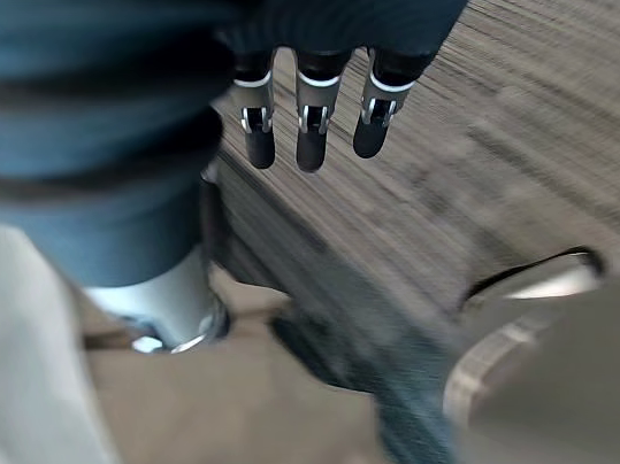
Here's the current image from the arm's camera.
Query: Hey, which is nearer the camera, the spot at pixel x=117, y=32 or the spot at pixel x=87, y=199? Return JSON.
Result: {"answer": "spot at pixel x=117, y=32"}
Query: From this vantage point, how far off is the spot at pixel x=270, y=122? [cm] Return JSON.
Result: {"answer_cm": 15.4}
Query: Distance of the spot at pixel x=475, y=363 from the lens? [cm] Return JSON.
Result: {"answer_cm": 19.3}
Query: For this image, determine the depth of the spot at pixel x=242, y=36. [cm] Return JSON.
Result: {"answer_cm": 6.5}
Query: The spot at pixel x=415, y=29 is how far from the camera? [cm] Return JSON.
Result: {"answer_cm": 7.3}
